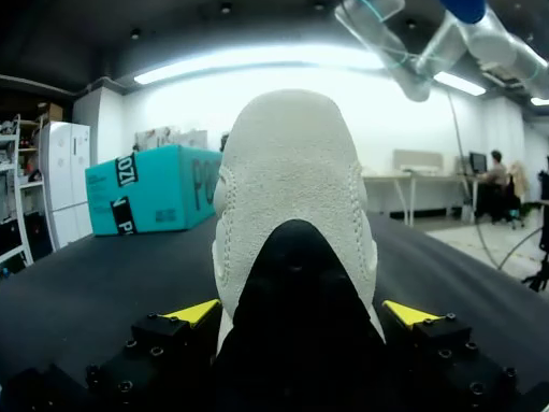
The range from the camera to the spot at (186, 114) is 301.8 cm.
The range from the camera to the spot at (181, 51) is 245.5 cm.
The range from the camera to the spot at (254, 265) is 8.3 cm.
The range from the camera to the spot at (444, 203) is 308.0 cm.
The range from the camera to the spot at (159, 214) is 39.4 cm.
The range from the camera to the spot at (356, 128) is 300.2 cm.
